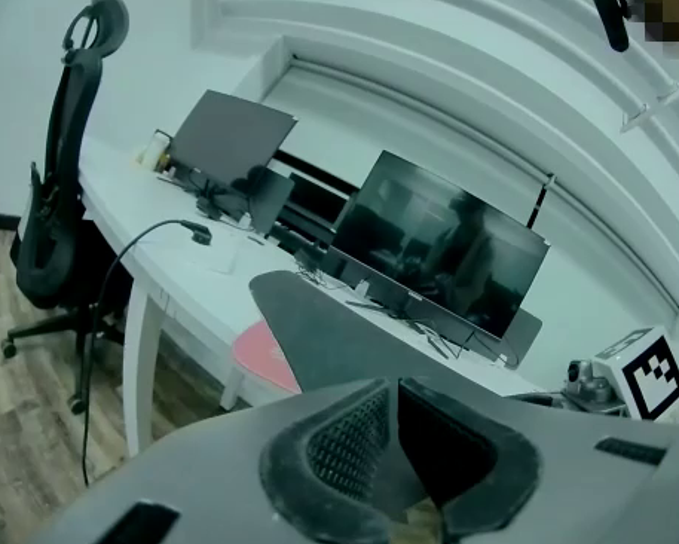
Between the wide monitor at <434, 254> and the laptop at <268, 202>, the one that comes first in depth is the wide monitor.
From the viewpoint of this photo, the surface at <431, 128> is 100.8 centimetres away.
Measured from the camera, the closer of the surface at <195, 254> and the surface at <320, 216> is the surface at <195, 254>.
